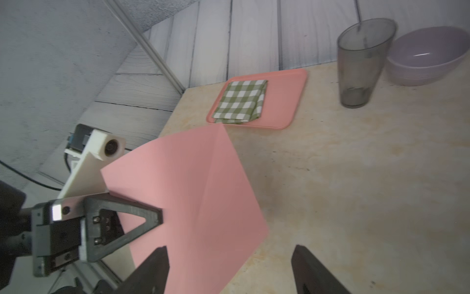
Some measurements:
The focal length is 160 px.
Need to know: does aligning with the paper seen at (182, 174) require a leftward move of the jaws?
Yes.
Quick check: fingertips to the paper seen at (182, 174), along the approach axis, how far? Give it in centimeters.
9.1
